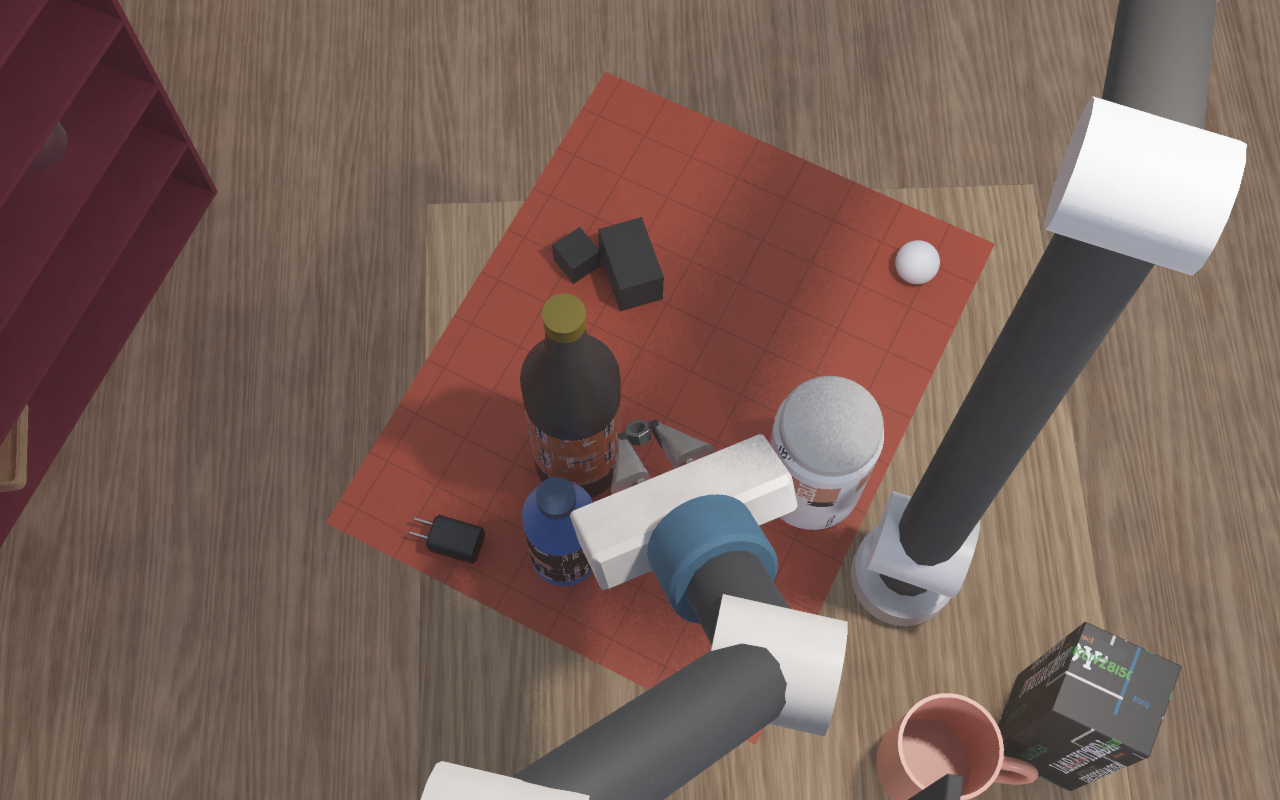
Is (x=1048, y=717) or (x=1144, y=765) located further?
(x=1144, y=765)

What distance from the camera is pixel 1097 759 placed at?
1066mm

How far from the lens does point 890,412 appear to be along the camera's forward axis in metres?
1.304

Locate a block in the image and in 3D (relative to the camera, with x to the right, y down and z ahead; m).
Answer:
(576,255), at (-0.057, -0.130, 1.324)

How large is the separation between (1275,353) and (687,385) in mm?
1342

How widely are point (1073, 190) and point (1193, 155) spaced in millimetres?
54

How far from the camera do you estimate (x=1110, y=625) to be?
2.110m

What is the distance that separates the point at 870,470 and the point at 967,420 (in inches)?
9.62

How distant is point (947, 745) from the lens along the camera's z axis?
119.3 centimetres

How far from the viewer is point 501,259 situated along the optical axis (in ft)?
4.453

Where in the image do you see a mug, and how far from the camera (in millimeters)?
[946, 748], 1192 millimeters

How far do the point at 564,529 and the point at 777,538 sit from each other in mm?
222

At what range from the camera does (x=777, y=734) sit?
1.200 m

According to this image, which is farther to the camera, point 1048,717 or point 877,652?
point 877,652

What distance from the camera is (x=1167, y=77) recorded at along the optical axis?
70.7cm

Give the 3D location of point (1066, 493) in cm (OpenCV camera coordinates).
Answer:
(37.1, 8.1, 127.7)

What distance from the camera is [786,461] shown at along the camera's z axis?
1.147m

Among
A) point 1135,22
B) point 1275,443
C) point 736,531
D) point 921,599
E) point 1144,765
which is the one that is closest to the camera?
point 1135,22

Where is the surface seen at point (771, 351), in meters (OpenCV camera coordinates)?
(0.119, -0.044, 1.325)
